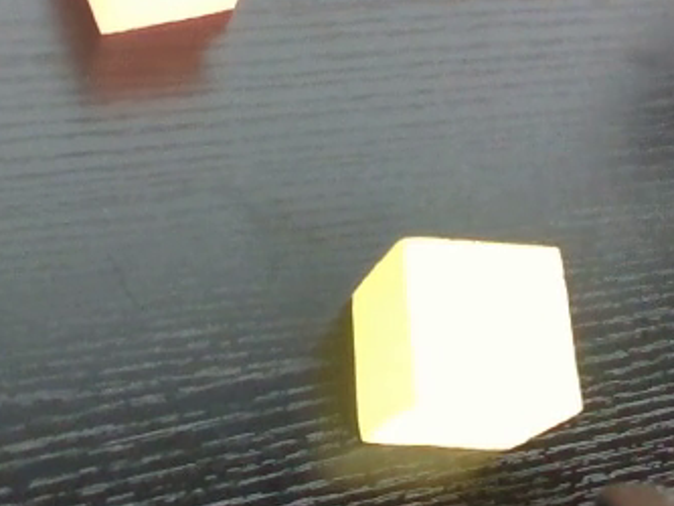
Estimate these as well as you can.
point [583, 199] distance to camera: 329 mm.
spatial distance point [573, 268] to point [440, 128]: 50 mm.
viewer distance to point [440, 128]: 326 mm.
